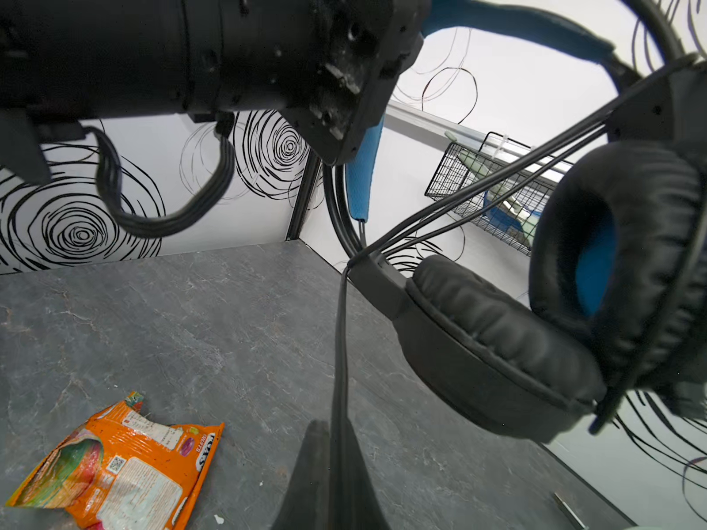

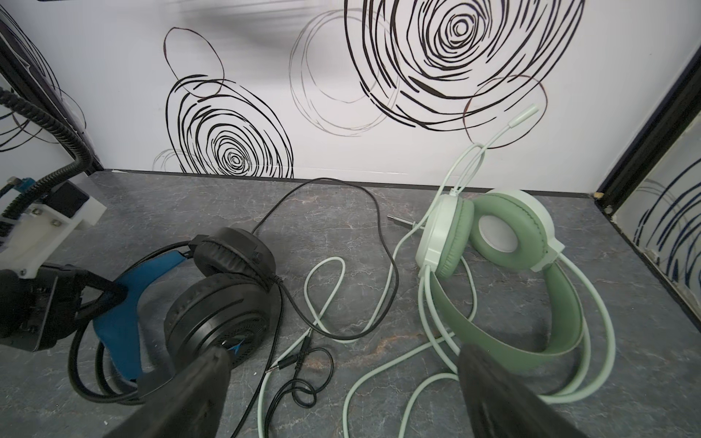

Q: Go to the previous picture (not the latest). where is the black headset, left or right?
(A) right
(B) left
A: A
